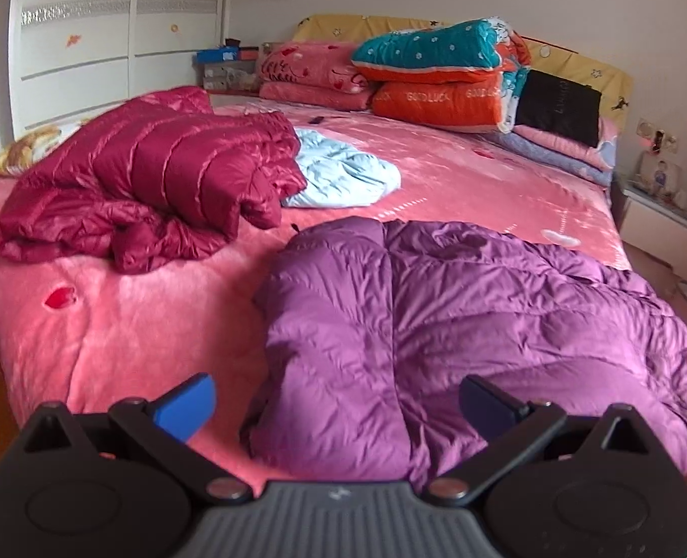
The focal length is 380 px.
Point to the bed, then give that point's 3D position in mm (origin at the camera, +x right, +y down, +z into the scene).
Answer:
(140, 320), at (-189, 37, 312)

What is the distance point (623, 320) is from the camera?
302 mm

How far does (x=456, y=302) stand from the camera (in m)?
0.29

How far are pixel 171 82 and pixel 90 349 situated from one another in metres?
2.50

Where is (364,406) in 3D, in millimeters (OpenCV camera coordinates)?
(12, 75, 214)

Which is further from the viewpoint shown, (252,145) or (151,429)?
(252,145)

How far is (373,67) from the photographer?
136.4 cm

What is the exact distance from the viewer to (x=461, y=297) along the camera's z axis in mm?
295

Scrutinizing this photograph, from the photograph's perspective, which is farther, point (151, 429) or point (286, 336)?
point (286, 336)

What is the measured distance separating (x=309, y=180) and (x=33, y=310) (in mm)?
414

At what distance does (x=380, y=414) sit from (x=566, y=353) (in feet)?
0.53

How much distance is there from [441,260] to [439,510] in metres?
0.29

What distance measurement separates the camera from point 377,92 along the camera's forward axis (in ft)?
4.83

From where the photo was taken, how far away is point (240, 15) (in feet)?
7.06

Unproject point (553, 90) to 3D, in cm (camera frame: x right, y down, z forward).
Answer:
(85.2, -77.0, 120.8)

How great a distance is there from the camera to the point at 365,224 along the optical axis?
40.9cm

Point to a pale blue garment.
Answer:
[341,174]

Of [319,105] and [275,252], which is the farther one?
[319,105]

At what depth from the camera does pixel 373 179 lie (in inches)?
22.70
